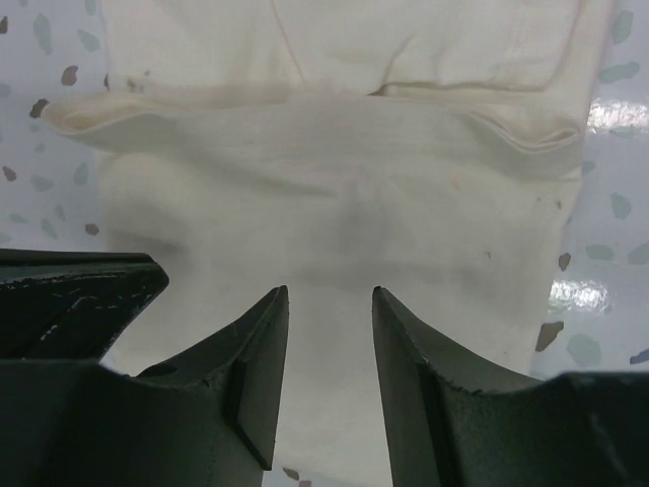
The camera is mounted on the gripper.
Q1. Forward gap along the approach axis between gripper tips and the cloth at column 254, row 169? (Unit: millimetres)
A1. ~74 millimetres.

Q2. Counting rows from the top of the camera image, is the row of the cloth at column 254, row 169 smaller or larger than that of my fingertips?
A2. Smaller.

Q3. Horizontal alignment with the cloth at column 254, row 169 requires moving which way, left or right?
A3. Left.

